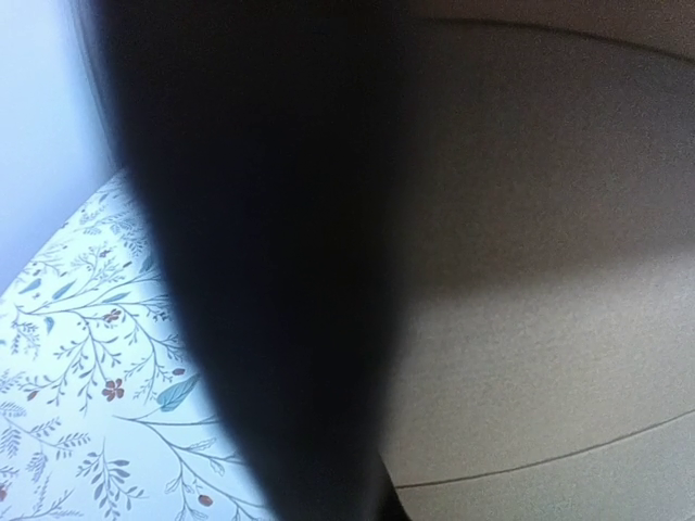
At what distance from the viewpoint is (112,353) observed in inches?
8.87

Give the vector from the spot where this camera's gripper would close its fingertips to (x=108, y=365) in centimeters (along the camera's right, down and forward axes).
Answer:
(-16.7, 2.5, 12.4)

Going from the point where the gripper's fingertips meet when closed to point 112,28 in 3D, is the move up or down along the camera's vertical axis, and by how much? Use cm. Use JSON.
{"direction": "up", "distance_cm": 41.6}

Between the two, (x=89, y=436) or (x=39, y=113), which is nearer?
(x=89, y=436)

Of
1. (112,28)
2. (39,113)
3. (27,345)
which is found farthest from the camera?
(112,28)

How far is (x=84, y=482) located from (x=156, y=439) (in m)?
0.056

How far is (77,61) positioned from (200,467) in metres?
0.623

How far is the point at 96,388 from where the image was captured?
0.201 metres

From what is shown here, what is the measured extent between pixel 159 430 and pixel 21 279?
298mm

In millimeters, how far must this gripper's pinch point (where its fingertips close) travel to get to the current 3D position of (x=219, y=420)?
122

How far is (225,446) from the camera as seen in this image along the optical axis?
17.2 cm

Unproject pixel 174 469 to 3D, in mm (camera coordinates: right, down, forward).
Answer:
(-90, 114, 160)

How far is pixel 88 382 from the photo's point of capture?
204 mm

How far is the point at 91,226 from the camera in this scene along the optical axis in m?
0.377

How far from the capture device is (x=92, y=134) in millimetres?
505

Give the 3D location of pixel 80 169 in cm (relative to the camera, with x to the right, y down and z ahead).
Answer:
(-42.3, -13.7, 48.1)

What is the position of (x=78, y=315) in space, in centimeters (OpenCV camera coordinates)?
(-22.7, 5.1, 25.8)

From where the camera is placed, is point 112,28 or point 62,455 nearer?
point 62,455

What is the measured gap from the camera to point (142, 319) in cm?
25.1

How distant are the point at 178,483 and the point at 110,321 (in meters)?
0.153

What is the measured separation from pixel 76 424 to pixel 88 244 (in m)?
0.236

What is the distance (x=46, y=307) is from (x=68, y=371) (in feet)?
0.335

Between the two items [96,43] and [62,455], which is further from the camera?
[96,43]

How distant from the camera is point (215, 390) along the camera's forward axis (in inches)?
7.91

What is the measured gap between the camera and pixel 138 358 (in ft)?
0.725

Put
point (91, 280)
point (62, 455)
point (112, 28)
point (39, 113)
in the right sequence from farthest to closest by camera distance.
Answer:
point (112, 28) → point (39, 113) → point (91, 280) → point (62, 455)
